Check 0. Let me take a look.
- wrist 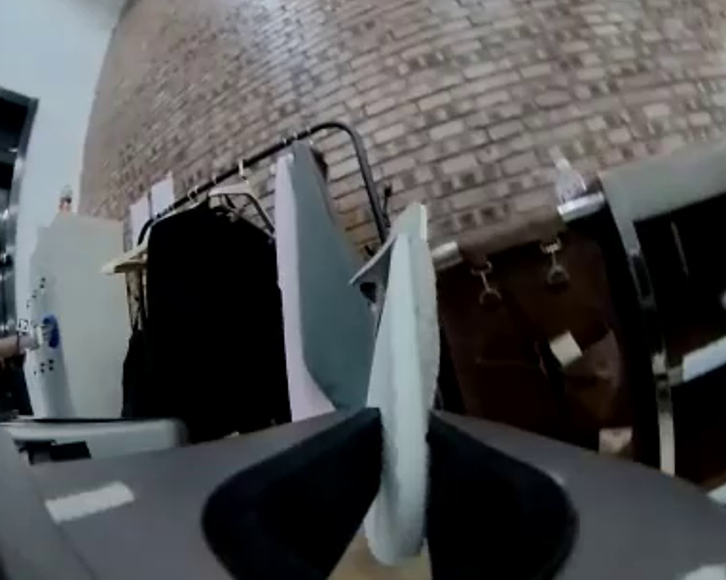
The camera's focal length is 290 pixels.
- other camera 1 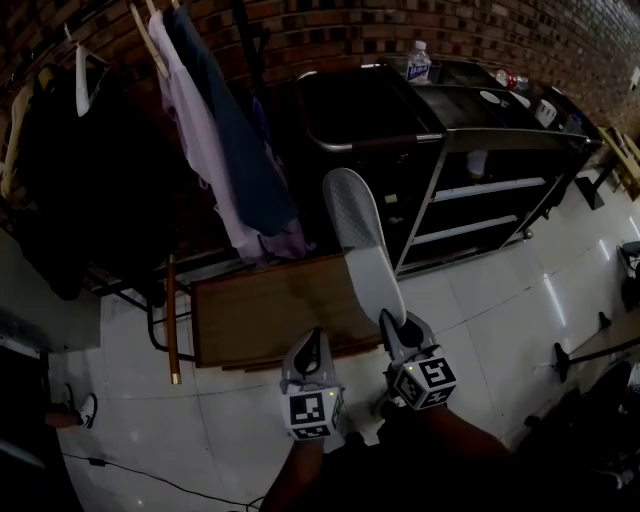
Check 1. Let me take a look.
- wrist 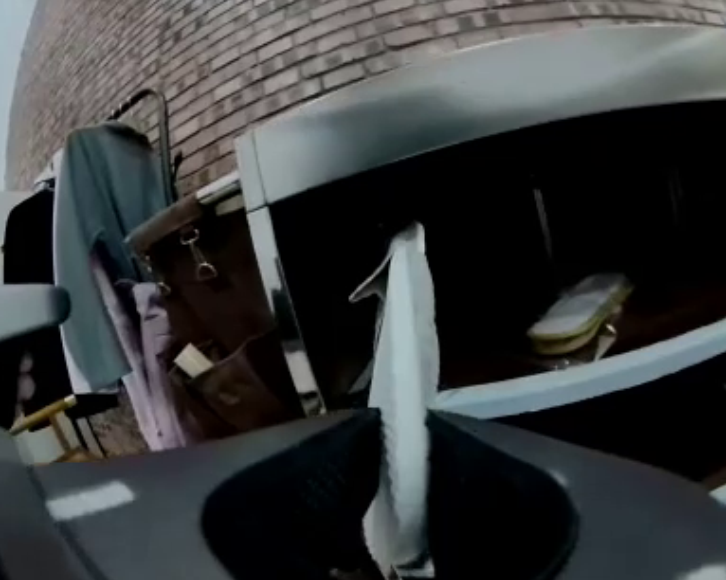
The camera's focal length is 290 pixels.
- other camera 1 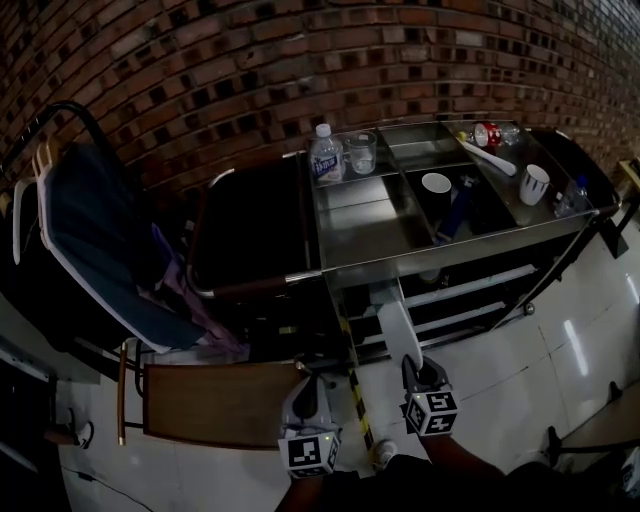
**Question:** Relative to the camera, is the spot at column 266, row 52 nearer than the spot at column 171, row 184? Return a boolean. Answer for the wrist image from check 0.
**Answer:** True

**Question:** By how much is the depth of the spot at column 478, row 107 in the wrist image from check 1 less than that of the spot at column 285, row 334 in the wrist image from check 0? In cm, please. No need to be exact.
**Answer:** 33 centimeters

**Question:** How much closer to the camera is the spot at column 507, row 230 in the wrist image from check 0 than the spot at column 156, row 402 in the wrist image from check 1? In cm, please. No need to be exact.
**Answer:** 13 centimeters

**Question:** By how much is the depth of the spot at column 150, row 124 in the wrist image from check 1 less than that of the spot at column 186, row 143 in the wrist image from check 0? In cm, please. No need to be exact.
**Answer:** 43 centimeters

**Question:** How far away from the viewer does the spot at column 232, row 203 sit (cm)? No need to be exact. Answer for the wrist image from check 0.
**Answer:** 85 centimeters

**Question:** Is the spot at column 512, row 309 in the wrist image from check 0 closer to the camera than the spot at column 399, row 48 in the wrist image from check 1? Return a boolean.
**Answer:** True

